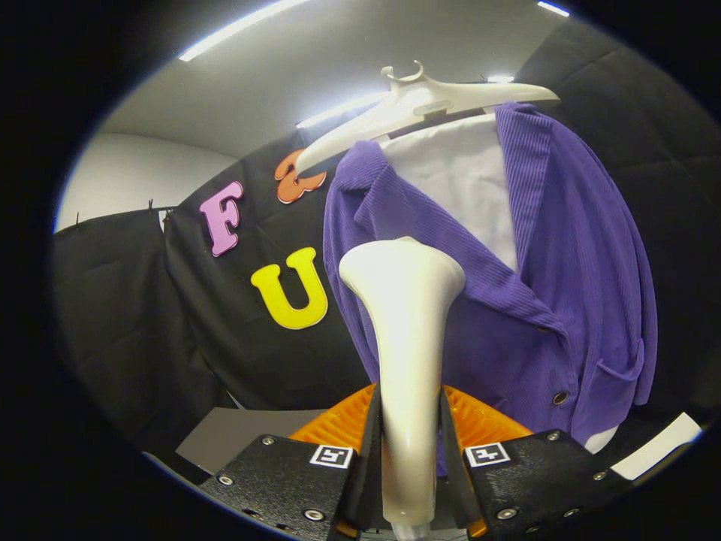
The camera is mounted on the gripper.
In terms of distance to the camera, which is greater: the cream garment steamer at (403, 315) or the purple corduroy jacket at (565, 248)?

My answer is the purple corduroy jacket.

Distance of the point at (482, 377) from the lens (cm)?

About 20.8 cm from the camera.

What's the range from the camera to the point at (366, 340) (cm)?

That's 24.7 cm.

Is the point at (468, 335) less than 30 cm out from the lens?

Yes

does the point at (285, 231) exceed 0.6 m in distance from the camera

Yes

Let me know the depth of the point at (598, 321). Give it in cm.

About 15.1 cm.

